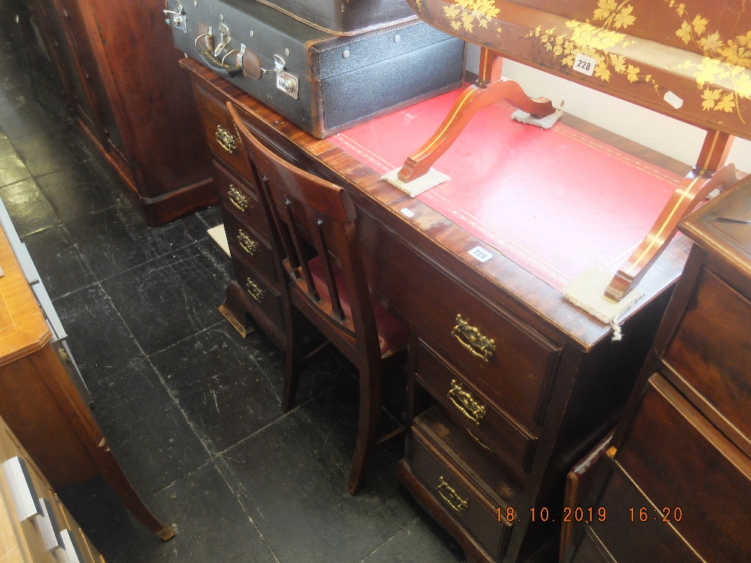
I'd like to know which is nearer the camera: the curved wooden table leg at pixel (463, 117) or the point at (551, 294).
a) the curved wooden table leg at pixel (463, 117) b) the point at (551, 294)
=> b) the point at (551, 294)
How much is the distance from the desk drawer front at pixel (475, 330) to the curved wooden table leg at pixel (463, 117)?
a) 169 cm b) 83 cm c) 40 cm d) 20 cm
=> c) 40 cm
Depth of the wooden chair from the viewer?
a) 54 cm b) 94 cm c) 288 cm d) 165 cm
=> d) 165 cm
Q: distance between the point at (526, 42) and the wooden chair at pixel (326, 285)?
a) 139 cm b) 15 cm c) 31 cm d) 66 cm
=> d) 66 cm
